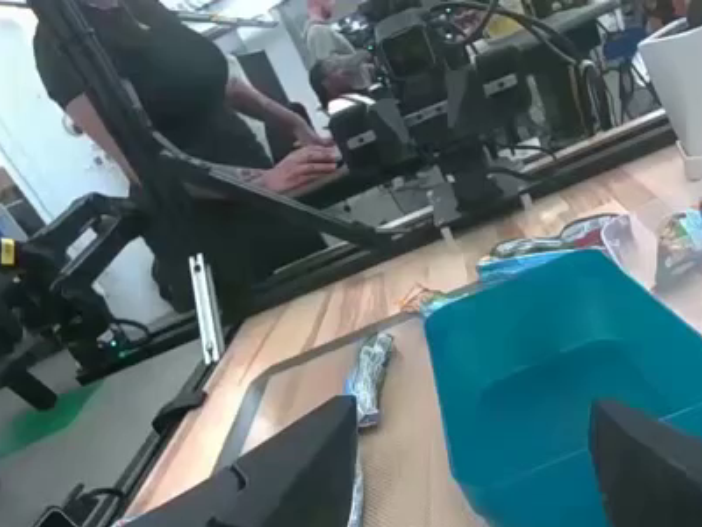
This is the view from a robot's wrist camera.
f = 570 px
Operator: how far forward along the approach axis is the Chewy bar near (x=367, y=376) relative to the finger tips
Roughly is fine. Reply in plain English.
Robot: Along where the gripper points, the separation between its tips and the Chewy bar near (x=367, y=376) is 33 cm.
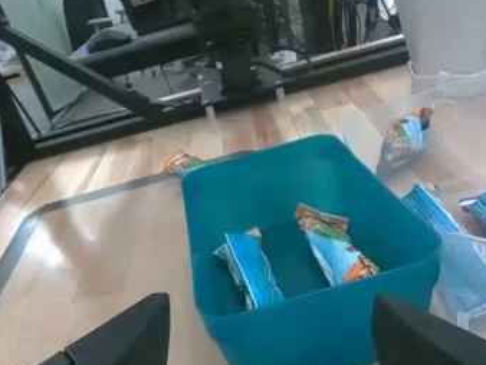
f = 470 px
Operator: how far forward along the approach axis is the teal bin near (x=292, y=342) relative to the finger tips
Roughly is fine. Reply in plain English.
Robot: Along where the gripper points, the separation between its tips and the teal bin near (x=292, y=342) is 11 cm.
